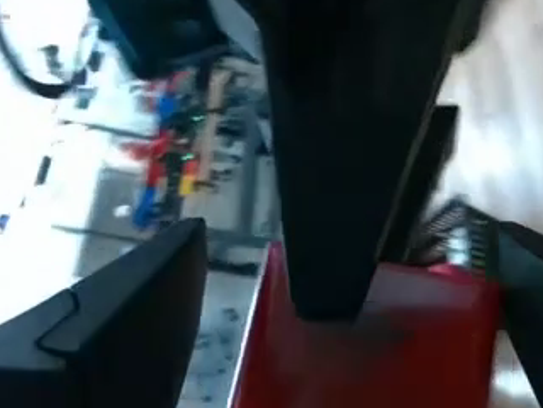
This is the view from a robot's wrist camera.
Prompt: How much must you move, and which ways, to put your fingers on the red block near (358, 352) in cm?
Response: 0.2 to the left, 1.1 down, 1.8 back

